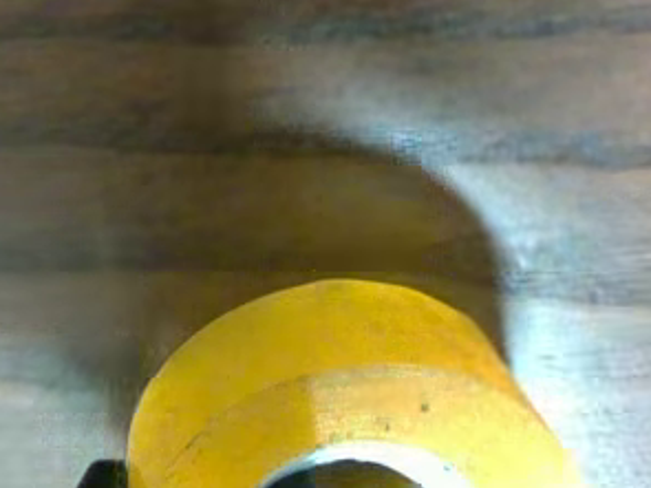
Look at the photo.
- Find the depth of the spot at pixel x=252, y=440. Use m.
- About 0.072m.
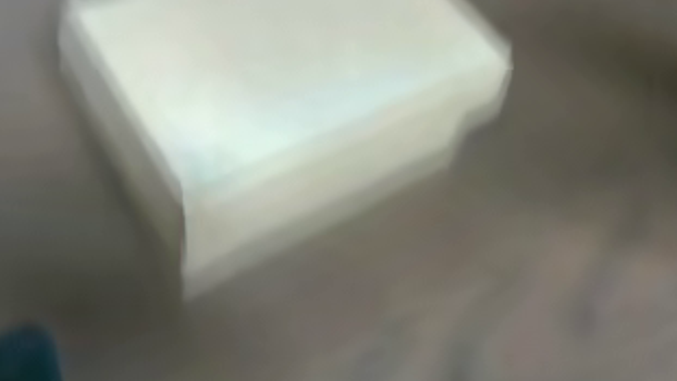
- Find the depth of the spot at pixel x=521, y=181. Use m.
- About 0.471m.
